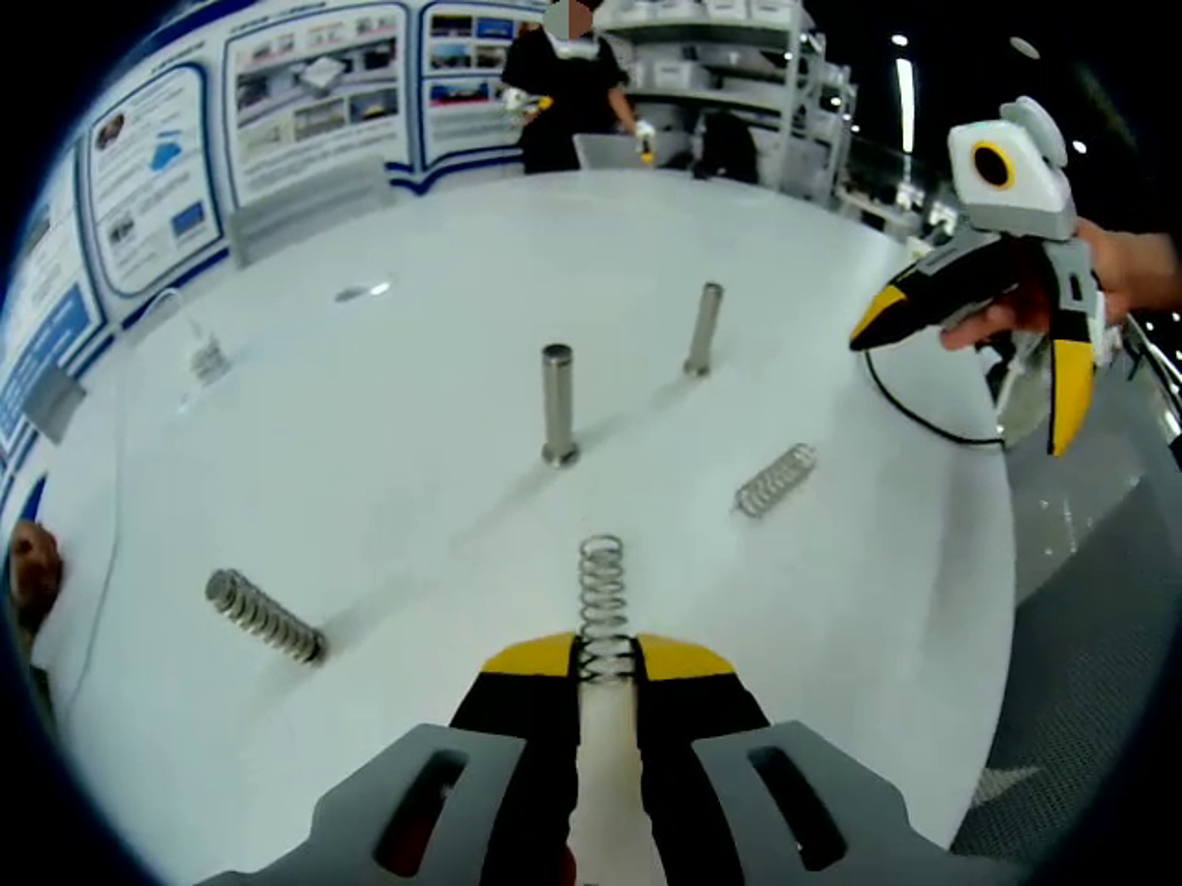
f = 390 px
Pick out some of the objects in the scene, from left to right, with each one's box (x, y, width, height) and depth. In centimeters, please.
- metal pin: [541, 343, 37, 124]; 17.3 cm
- metal pin: [683, 282, 41, 95]; 22.9 cm
- black backpack: [693, 113, 66, 72]; 159.6 cm

